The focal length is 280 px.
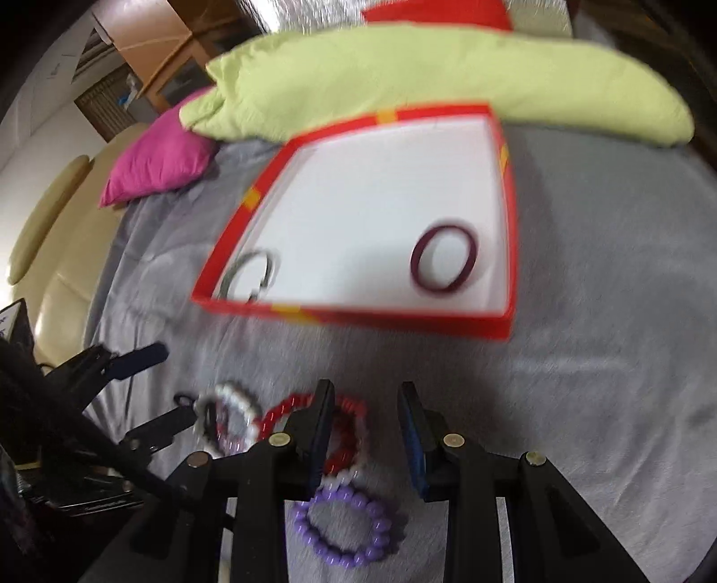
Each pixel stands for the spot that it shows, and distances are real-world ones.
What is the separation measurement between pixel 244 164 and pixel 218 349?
0.438 metres

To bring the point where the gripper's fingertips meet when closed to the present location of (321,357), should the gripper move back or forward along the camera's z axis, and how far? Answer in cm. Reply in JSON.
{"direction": "forward", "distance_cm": 4.5}

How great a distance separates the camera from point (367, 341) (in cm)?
16.7

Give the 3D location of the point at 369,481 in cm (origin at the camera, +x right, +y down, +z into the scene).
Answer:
(0.3, 8.8, 12.9)

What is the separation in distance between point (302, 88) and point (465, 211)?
1.031 ft

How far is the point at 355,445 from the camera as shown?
138 mm

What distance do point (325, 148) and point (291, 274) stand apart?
0.695ft

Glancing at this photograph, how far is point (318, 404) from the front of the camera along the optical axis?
9.7 cm

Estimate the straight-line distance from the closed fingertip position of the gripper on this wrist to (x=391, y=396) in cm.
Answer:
2.3

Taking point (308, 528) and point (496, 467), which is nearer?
point (496, 467)

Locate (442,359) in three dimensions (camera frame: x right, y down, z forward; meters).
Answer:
(0.043, 0.023, 0.145)

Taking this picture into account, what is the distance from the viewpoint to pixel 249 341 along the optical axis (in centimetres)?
20.7

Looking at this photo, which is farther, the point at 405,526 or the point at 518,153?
the point at 518,153

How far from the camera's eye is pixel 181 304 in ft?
0.927

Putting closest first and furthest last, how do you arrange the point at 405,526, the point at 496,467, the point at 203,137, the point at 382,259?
the point at 496,467, the point at 405,526, the point at 382,259, the point at 203,137

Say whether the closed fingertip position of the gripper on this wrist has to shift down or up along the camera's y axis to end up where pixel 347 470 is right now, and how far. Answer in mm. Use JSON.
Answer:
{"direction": "down", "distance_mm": 46}

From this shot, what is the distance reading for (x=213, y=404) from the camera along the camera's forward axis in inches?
7.20

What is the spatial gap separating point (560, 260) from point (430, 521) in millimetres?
171

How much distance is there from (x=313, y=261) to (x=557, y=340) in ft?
0.594

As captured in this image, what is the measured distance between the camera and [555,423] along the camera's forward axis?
10.6 cm

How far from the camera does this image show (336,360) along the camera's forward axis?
16.9cm

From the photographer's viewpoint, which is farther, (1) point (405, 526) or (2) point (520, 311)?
(2) point (520, 311)

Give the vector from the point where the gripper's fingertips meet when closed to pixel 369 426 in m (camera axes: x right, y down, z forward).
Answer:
(0.002, 0.024, 0.014)

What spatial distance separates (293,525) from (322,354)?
114 mm

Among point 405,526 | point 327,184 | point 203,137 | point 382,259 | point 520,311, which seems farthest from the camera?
point 203,137

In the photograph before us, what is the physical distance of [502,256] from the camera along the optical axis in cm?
15.4

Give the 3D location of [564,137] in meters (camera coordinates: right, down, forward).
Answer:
(0.220, -0.196, 0.192)
